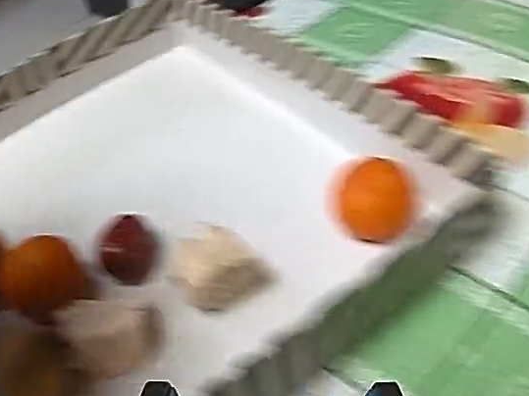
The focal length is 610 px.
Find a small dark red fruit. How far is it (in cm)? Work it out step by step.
Position in the image: (128, 248)
Endpoints: (110, 273), (148, 226)
Size in the image = √((148 - 110)² + (273 - 226)²) = 60 px
Real size ≈ 2.3 cm
Depth = focal length · real size / size in the image = 610 · 2.3 / 60 = 23.4 cm
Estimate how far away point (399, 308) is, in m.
0.206
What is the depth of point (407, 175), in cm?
21.5
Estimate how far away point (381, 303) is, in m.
0.186
